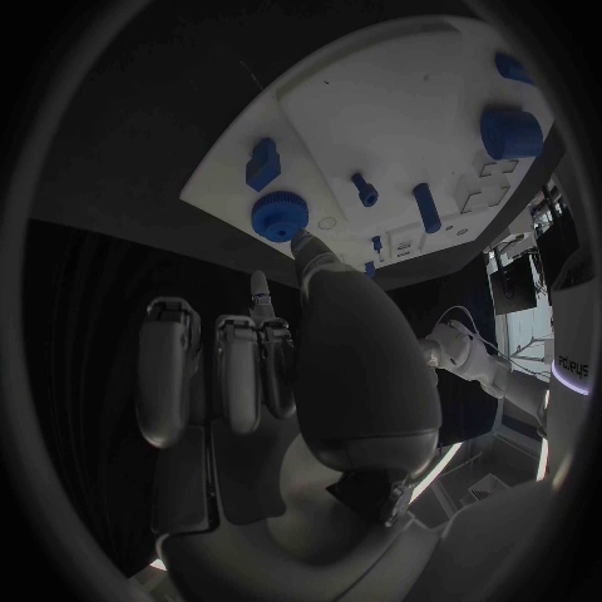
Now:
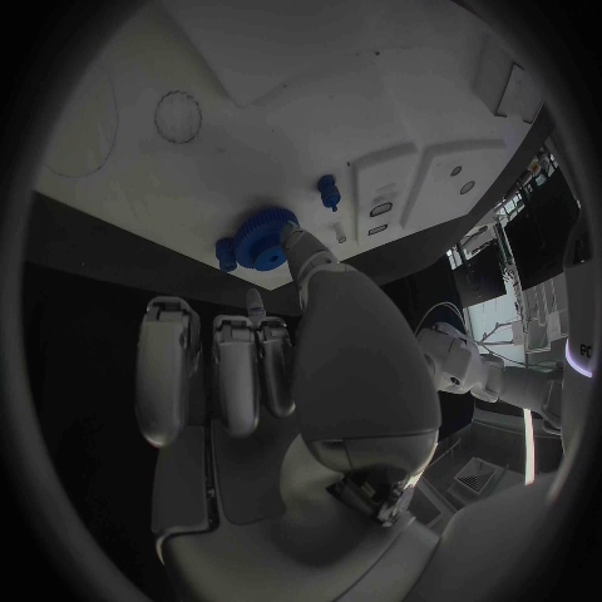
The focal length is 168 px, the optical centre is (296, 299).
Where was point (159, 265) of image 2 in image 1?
[280, 265]
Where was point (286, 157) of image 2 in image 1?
[361, 232]
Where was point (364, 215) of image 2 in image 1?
[394, 249]
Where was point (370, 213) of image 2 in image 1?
[398, 248]
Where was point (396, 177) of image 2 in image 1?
[411, 235]
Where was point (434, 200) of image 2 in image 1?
[439, 239]
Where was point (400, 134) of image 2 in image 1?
[412, 220]
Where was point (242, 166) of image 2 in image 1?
[343, 235]
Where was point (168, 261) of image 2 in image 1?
[286, 264]
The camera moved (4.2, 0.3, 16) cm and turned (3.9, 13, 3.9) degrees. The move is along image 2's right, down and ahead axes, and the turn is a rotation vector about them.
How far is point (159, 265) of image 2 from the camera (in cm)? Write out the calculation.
Match in image 1: (280, 265)
Lens distortion: too large to triangulate
Depth by eye ~ 14.3 cm
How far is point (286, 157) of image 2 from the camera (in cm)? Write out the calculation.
Match in image 1: (361, 232)
Lens distortion: too large to triangulate
Depth by eye ~ 8.9 cm
